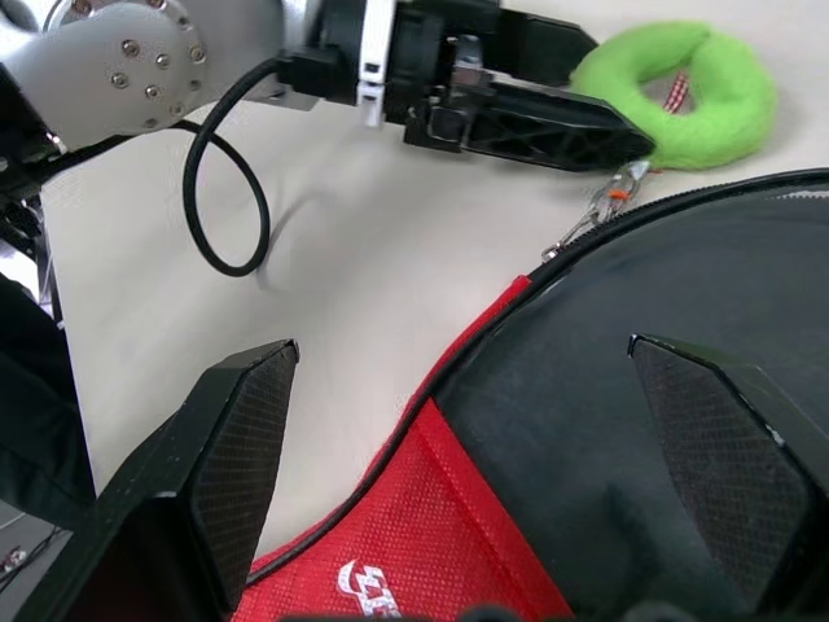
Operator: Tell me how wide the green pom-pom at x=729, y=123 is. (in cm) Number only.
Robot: 7.4
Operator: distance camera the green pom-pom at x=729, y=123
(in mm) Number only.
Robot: 195
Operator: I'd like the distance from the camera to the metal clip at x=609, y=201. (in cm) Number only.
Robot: 20.9
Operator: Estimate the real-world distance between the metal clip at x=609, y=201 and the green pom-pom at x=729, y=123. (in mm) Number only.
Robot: 51
